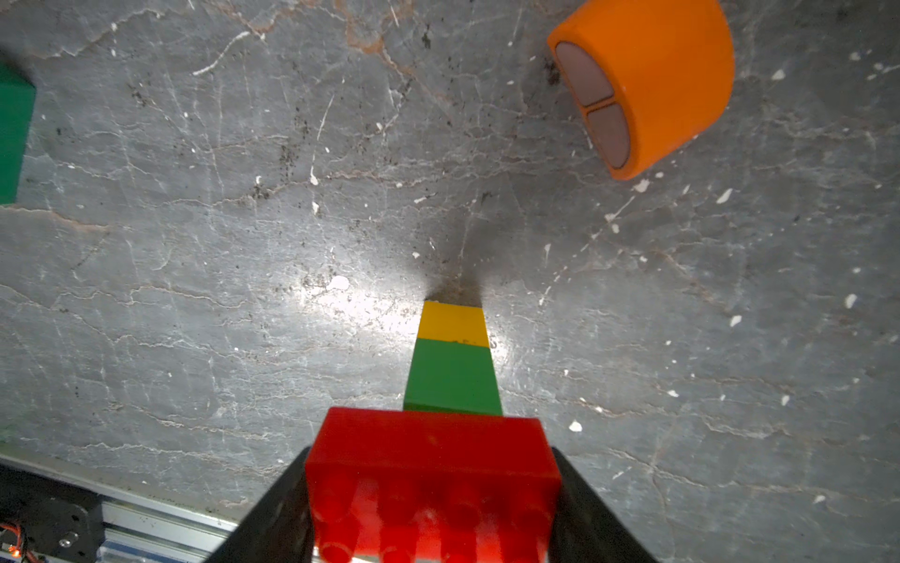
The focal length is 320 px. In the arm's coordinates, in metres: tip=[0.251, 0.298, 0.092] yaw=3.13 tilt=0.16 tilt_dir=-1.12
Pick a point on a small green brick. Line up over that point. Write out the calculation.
Small green brick: pixel (451, 384)
Where the gripper would land: (435, 462)
Gap right in the image ≈ 0.004 m
Gap up in the image ≈ 0.012 m
Image right, in the arm's axes = (cos(yaw), sin(yaw)) = (cos(3.13), sin(3.13)) = (-1.000, 0.012)
Image up, in the arm's axes = (-sin(yaw), cos(yaw)) = (-0.012, -1.000)
Move = gap right × image right + gap up × image up = 0.004 × (-1.000, 0.012) + 0.012 × (-0.012, -1.000) = (-0.004, -0.012) m
New position = tip + move = (0.251, 0.298) + (-0.004, -0.012) = (0.247, 0.286) m
Length of the move = √((-0.004)² + (-0.012)²) = 0.013 m
Lined up before the move (within 0.02 m)? 0.013 < 0.02, so yes
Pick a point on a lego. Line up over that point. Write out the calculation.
Lego: pixel (426, 485)
Where the gripper would land: (435, 462)
Gap right in the image ≈ -0.001 m
Gap up in the image ≈ 0.009 m (as if seen from straight overhead; perspective puts the point's pixel below the landing spot)
Image right, in the arm's axes = (cos(yaw), sin(yaw)) = (cos(3.13), sin(3.13)) = (-1.000, 0.012)
Image up, in the arm's axes = (-sin(yaw), cos(yaw)) = (-0.012, -1.000)
Move = gap right × image right + gap up × image up = -0.001 × (-1.000, 0.012) + 0.009 × (-0.012, -1.000) = (0.001, -0.009) m
New position = tip + move = (0.251, 0.298) + (0.001, -0.009) = (0.252, 0.289) m
Length of the move = √(0.001² + (-0.009)²) = 0.009 m
Lined up before the move (within 0.02 m)? 0.009 < 0.02, so yes
